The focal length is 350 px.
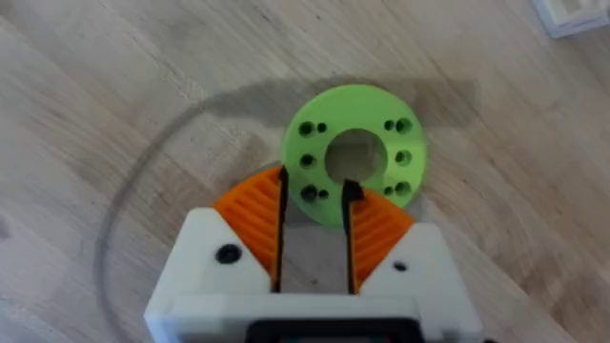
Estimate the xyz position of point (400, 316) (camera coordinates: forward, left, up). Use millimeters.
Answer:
(109, -29, -47)

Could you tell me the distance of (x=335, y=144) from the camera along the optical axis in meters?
0.22

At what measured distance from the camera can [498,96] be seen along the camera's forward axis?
8.95 inches

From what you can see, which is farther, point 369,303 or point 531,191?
point 531,191

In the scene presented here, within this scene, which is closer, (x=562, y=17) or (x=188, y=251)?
(x=188, y=251)

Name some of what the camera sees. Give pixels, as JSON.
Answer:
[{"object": "flat green ring-shaped disc", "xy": [355, 164]}]

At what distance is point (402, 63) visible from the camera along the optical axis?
0.22 metres

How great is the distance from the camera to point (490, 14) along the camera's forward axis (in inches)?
8.62

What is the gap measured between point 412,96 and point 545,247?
5.75 inches

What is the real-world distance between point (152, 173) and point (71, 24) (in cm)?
9.7

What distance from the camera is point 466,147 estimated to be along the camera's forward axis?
23.1 centimetres

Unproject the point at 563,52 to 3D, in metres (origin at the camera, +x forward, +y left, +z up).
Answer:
(0.227, -0.166, 0.074)

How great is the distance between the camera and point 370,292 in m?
0.13

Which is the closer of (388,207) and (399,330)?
(399,330)

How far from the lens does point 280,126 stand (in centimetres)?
21.9

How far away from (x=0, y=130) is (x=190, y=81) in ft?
0.38

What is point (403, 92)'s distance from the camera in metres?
0.22

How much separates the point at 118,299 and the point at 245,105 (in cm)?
15.2
